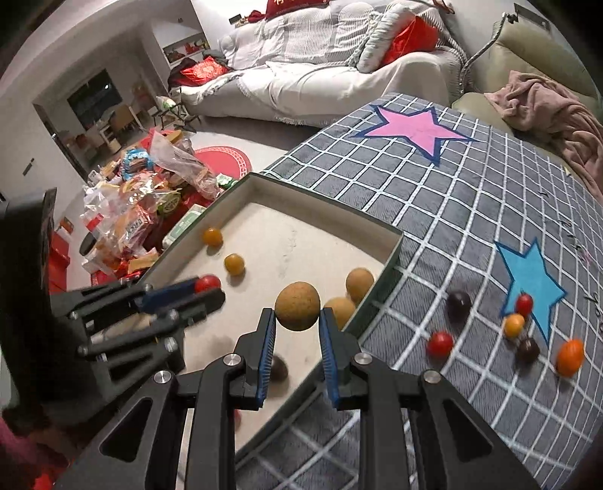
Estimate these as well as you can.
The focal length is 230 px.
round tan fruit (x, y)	<298, 306>
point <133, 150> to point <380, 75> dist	101.1 cm
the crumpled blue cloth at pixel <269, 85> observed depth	not in view
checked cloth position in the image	<433, 211>
